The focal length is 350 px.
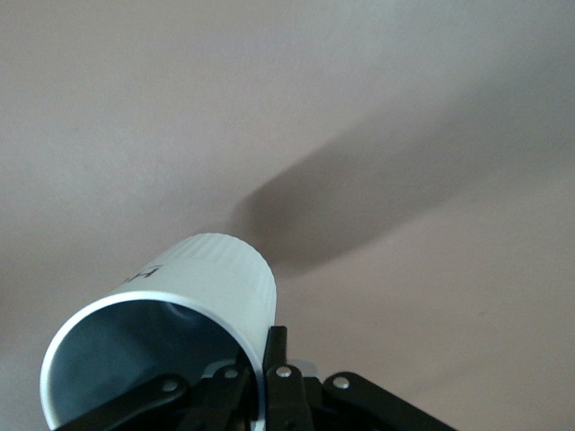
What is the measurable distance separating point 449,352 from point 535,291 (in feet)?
0.276

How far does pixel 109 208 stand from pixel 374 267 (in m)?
0.214

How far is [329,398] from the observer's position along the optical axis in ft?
0.347

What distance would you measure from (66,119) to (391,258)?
0.264m

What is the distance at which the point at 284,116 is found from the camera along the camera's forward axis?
0.246 metres

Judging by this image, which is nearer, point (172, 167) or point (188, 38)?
point (188, 38)

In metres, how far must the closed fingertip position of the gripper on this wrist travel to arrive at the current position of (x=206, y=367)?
0.056

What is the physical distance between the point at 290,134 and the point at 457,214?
138mm

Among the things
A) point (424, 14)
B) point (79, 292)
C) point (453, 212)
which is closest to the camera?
point (424, 14)

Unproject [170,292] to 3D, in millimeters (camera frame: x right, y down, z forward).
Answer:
(-42, 26, 121)

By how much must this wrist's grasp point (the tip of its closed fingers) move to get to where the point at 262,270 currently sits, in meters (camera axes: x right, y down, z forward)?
(-0.003, -0.032, 0.018)

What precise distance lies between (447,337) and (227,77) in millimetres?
270

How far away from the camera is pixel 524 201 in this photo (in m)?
0.252

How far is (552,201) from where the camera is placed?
25.0 cm

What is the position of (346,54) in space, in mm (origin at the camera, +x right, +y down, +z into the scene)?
(38, -108, 230)

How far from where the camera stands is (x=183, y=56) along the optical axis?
0.238 metres

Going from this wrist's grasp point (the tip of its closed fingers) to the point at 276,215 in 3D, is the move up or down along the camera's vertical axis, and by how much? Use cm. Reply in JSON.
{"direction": "up", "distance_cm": 6.1}

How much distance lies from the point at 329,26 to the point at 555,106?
160 millimetres

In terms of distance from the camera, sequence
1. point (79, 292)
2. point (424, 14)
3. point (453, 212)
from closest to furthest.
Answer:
point (424, 14) → point (453, 212) → point (79, 292)

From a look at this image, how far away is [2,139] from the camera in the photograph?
259 mm

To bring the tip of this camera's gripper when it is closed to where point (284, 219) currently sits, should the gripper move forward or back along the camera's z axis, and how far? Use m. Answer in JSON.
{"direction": "forward", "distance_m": 0.106}

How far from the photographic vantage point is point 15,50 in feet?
0.782

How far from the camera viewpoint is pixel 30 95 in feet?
0.811

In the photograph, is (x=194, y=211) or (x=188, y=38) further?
(x=194, y=211)

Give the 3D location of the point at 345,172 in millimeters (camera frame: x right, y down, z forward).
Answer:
(41, -32, 255)

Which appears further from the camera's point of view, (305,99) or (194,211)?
(194,211)

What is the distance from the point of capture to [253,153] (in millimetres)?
256
